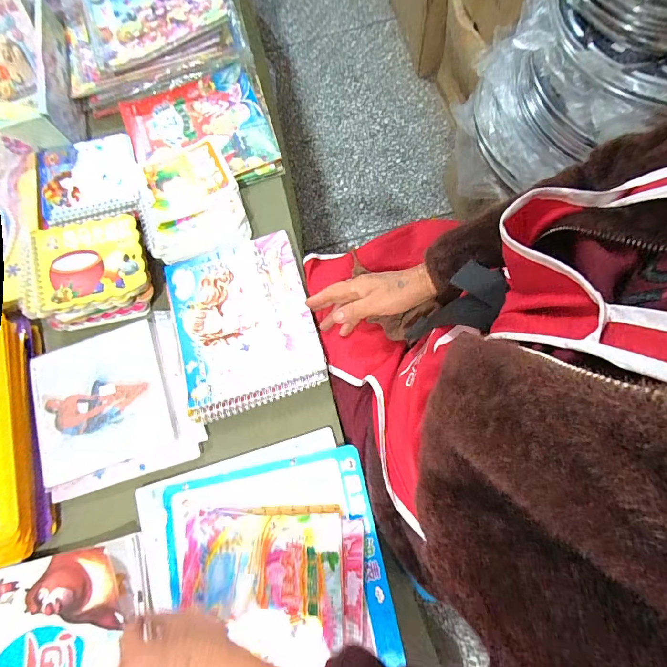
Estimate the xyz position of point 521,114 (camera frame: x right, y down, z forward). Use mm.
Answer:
(397, -462, 792)

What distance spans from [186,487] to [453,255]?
1.412 feet

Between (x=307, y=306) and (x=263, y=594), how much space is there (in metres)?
0.346

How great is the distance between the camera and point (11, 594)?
1.468ft

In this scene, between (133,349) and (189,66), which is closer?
(133,349)

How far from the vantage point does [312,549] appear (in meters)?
0.435

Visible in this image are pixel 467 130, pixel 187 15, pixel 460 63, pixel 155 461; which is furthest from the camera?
pixel 460 63

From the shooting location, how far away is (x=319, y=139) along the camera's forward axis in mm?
1243

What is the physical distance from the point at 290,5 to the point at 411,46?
1.556ft

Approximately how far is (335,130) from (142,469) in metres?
1.162

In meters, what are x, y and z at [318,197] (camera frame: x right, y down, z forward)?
(-0.048, -0.431, 1.189)

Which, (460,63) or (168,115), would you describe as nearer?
(168,115)

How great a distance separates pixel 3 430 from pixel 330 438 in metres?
0.410

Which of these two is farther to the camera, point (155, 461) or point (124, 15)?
point (124, 15)

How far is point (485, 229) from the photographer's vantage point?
40.3 centimetres

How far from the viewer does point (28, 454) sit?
0.478m

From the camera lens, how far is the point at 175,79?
0.631m

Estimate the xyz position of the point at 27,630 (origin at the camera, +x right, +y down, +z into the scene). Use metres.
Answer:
(-0.355, 0.345, 0.436)

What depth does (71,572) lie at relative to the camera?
1.468 ft

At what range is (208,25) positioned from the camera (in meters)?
0.588

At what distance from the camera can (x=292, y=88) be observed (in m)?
1.292

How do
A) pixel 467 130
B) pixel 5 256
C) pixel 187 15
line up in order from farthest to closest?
1. pixel 467 130
2. pixel 187 15
3. pixel 5 256

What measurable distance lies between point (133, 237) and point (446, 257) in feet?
1.379
